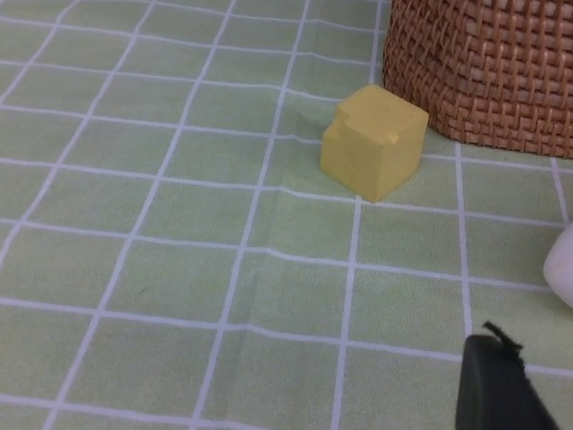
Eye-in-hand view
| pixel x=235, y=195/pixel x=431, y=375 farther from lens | pixel x=235, y=195 |
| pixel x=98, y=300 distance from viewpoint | 10 in |
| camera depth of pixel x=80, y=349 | 9 in |
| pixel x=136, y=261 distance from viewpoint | 11 in |
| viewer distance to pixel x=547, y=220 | 12 in |
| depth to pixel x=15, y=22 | 16 in |
